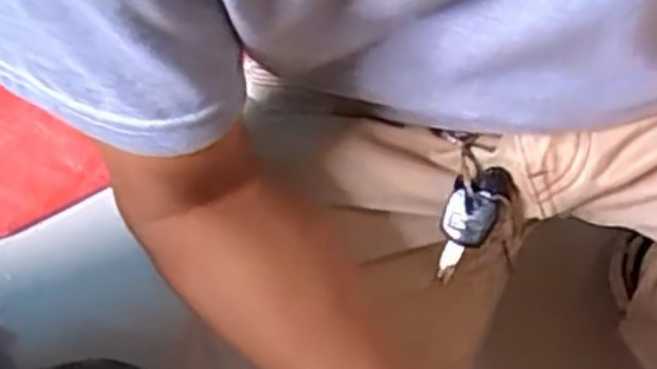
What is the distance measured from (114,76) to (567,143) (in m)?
0.254

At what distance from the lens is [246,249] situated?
409mm

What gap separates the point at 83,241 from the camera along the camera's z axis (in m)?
0.815

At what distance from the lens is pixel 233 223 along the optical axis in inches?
16.10

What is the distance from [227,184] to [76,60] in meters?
0.112

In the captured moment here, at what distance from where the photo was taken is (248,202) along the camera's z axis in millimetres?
415

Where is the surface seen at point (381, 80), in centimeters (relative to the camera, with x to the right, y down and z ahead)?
(2.6, -5.2, 43.3)

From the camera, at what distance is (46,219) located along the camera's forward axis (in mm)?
796

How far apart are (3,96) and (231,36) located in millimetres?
576

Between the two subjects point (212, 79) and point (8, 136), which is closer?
point (212, 79)

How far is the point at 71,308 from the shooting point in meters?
0.802

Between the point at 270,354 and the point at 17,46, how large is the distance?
178mm

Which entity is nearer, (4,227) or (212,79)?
(212,79)

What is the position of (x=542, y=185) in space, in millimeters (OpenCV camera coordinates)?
(117, 1, 478)

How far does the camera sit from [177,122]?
35.0 cm

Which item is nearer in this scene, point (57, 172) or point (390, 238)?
point (390, 238)

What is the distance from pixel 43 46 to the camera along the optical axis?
0.320 meters

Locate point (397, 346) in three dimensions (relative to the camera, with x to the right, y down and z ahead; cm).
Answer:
(3.4, 8.0, 42.6)

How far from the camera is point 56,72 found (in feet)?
1.082

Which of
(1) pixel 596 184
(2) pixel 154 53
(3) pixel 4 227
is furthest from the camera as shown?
(3) pixel 4 227

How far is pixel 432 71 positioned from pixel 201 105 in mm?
123

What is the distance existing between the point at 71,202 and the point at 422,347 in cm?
47.4

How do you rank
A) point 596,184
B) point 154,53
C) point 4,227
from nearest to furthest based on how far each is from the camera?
point 154,53 < point 596,184 < point 4,227
